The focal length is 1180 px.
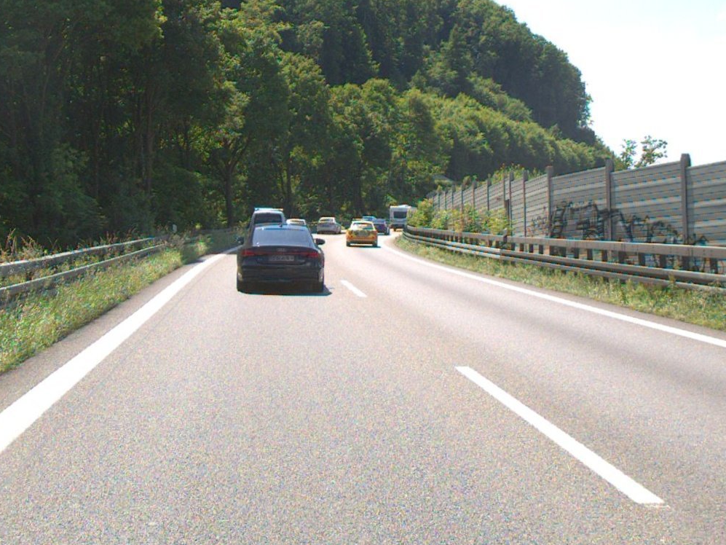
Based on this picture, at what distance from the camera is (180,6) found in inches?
2174

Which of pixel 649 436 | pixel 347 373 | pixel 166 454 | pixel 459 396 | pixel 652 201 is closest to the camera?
pixel 166 454

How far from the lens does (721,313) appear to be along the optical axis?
18520 millimetres

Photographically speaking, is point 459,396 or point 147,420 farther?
point 459,396

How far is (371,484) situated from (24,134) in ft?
162

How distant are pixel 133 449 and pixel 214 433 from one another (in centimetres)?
80

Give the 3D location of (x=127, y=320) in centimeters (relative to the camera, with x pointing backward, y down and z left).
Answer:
(-1715, 68, 346)

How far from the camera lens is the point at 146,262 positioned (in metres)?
26.8

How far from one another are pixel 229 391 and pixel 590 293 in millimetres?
16446

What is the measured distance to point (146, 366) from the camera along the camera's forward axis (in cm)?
1197

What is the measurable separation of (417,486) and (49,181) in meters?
40.6

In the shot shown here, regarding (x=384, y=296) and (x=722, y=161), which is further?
(x=722, y=161)

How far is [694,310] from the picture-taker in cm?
1997

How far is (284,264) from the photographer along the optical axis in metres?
23.7

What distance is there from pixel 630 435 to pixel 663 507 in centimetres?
213

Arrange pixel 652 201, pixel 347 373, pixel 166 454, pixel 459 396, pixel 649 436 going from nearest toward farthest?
1. pixel 166 454
2. pixel 649 436
3. pixel 459 396
4. pixel 347 373
5. pixel 652 201

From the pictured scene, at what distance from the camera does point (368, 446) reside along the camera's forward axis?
8025 mm

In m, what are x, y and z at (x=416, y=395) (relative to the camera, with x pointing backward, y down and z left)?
(-10.48, 1.03, -0.47)

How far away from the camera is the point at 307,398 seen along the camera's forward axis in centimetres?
1012

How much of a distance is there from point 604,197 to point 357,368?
83.3 feet

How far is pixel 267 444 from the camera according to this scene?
801 centimetres

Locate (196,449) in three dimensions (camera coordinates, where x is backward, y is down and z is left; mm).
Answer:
(-7795, 1111, 1104)

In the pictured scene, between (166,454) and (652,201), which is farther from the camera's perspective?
(652,201)
